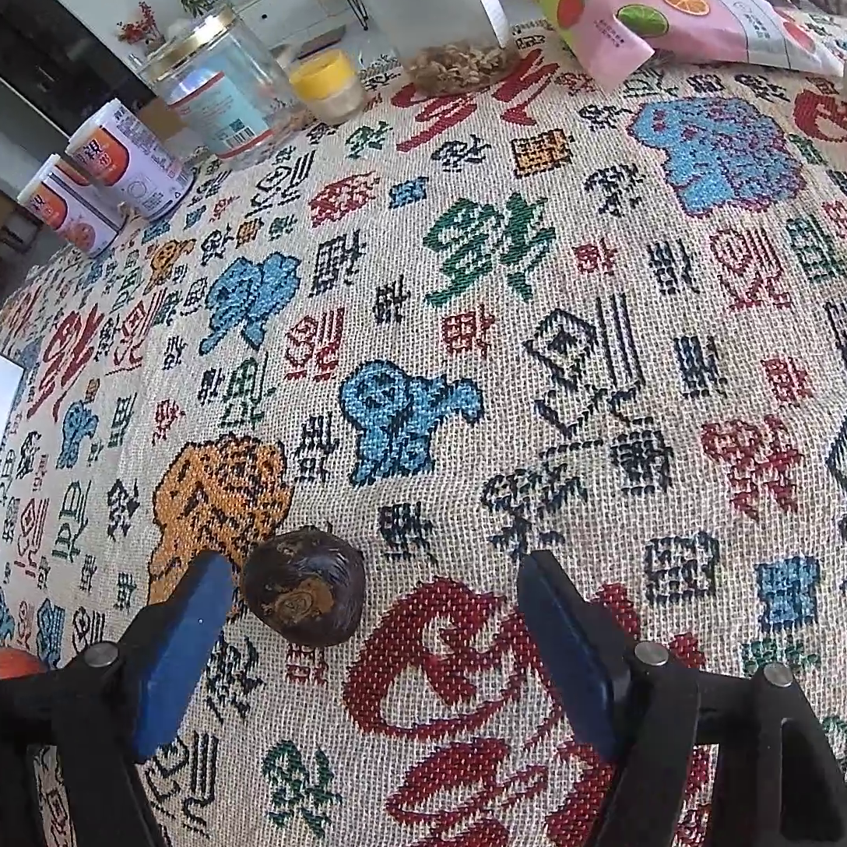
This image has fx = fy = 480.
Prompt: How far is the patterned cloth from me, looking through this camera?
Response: around 14.3 cm

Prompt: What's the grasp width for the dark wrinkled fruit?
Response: around 4.1 cm

